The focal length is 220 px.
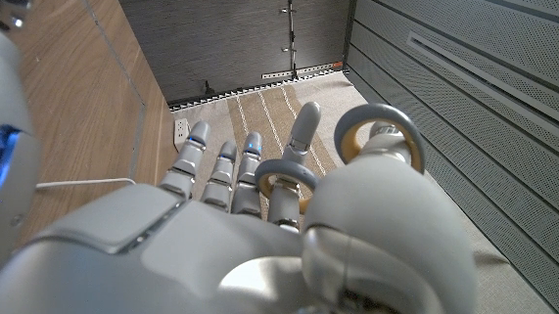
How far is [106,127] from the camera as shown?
419mm

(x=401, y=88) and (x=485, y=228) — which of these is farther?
(x=401, y=88)

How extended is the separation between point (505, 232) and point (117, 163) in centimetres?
176.3

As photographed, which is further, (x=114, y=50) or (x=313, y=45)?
(x=313, y=45)

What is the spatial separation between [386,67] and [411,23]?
354 mm

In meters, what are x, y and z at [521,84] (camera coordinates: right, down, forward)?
(1.125, -0.310, 0.993)

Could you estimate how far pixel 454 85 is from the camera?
1296 mm

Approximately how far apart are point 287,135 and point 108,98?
57.6cm

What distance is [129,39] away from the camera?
25.71 inches

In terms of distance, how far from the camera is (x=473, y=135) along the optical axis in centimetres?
124.2

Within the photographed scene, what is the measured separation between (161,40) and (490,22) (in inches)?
82.54

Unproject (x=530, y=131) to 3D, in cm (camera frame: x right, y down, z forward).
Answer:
(117.2, -10.9, 99.2)

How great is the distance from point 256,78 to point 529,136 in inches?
76.39

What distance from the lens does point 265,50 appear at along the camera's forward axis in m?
2.055

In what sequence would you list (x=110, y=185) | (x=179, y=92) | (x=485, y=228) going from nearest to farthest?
(x=110, y=185), (x=485, y=228), (x=179, y=92)

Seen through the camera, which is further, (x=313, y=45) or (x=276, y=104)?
(x=313, y=45)

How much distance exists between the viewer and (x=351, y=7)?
6.798 feet

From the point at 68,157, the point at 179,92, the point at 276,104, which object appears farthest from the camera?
the point at 179,92

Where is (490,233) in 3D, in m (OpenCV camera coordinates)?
(1.246, 0.417, 1.240)

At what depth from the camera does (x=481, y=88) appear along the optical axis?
1.162 m

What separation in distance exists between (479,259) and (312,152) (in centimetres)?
54.6

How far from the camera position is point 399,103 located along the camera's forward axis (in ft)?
5.807

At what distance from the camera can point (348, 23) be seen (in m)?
2.167
